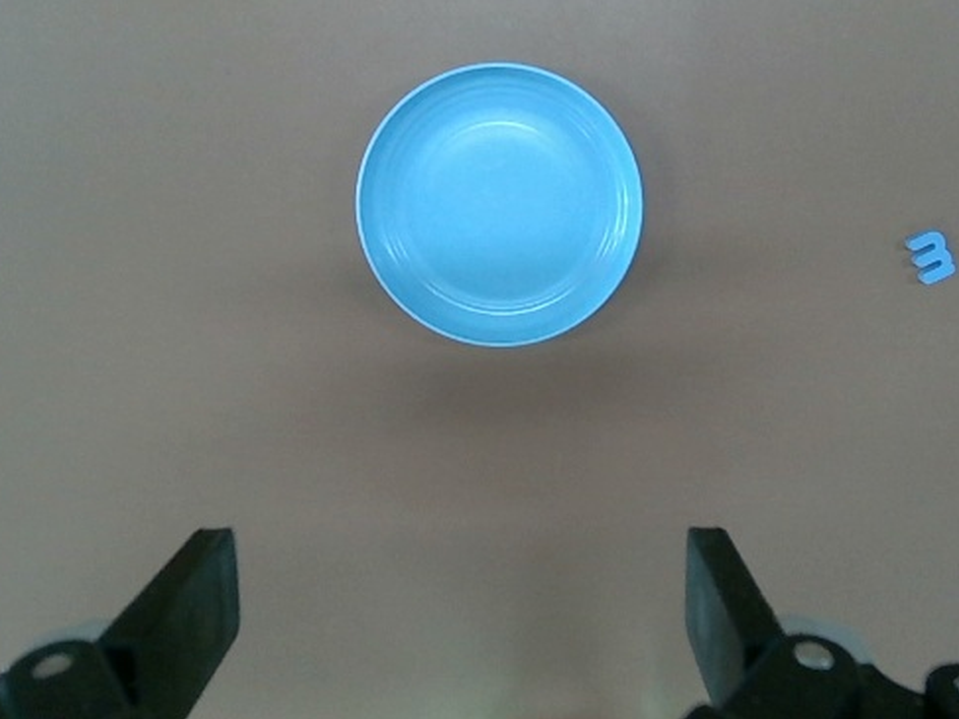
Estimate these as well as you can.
Measured at the fingertips, my distance to the blue plate at [499, 184] is 16 inches.
